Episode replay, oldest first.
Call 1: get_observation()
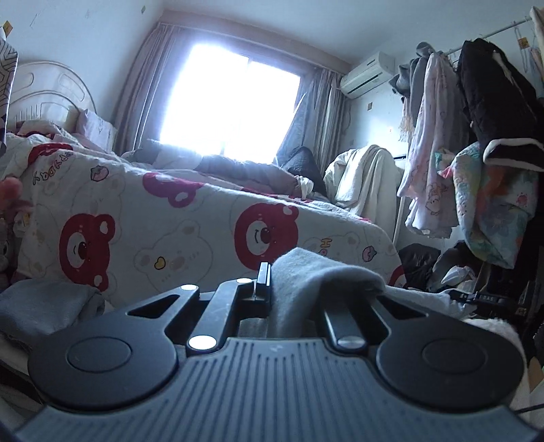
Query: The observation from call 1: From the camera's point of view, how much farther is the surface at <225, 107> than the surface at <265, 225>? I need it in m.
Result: 1.75 meters
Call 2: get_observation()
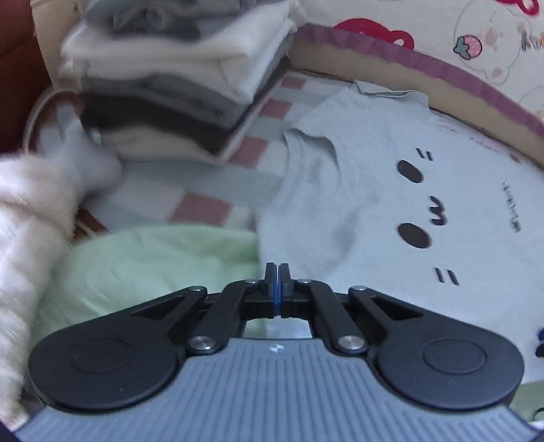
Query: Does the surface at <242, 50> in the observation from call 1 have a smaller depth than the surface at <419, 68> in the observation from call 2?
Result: no
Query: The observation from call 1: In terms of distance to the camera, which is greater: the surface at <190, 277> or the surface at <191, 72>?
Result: the surface at <191, 72>
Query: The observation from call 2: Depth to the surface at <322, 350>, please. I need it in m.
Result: 0.06 meters
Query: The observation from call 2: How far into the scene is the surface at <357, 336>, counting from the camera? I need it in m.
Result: 0.06 meters
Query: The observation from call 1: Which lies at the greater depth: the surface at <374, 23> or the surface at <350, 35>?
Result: the surface at <350, 35>
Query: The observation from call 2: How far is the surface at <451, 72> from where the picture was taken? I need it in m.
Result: 0.40 meters
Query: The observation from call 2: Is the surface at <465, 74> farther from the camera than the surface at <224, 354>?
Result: yes
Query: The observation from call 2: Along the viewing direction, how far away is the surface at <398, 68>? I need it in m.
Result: 0.46 meters
